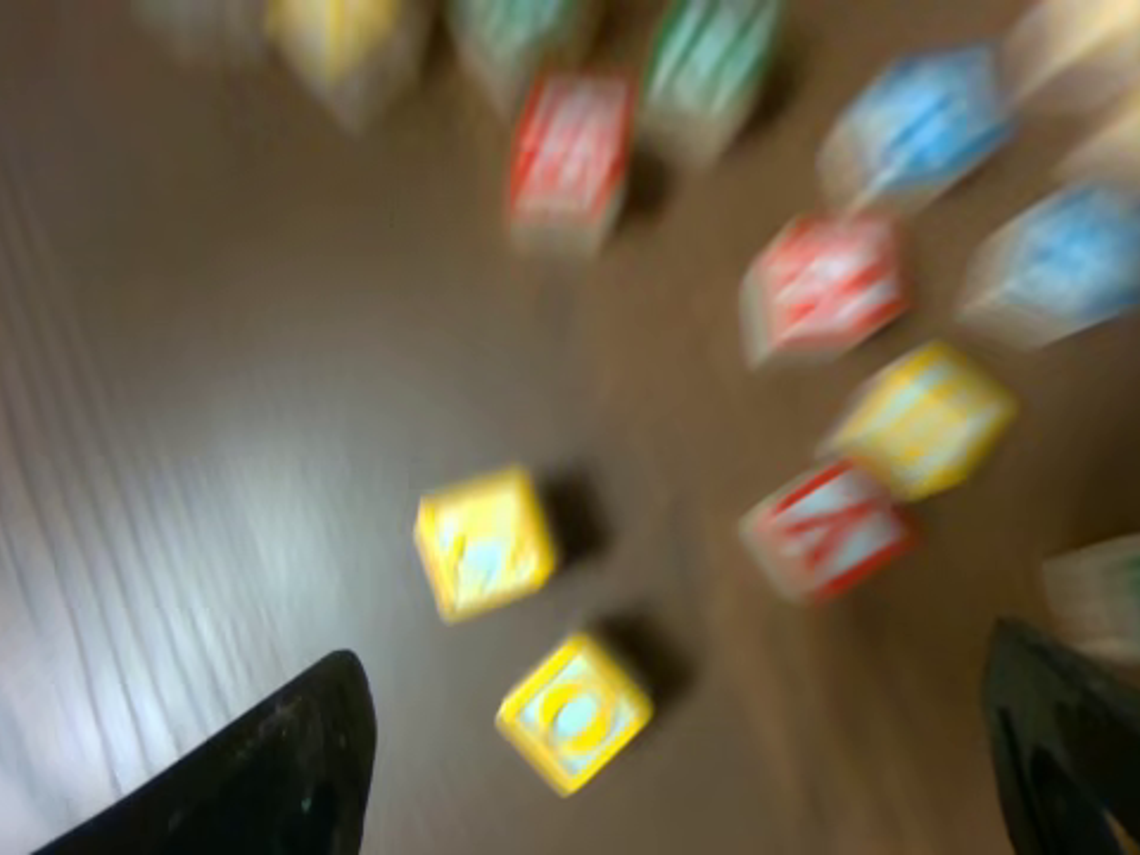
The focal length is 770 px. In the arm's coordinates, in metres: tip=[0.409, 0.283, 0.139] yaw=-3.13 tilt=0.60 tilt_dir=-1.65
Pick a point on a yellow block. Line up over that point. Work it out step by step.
Yellow block: at (575, 711)
Spot straight below the gripper: (628, 616)
Gap right in the picture: about -0.013 m
Gap up in the picture: about -0.023 m
Picture right, in the arm's axes = (cos(yaw), sin(yaw)) = (cos(-3.13), sin(-3.13)) = (-1.000, -0.012)
Picture up, in the arm's axes = (-sin(yaw), cos(yaw)) = (0.012, -1.000)
Move = gap right * picture right + gap up * picture up = -0.013 * (-1.000, -0.012) + (-0.023) * (0.012, -1.000) = (0.013, 0.023) m
Target = tip + move = (0.409, 0.283) + (0.013, 0.023) = (0.422, 0.306) m
Distance to move = sqrt(0.013^2 + 0.023^2) = 0.026 m
Lined up before the move (within 0.02 m)? 0.026 >= 0.02, so no
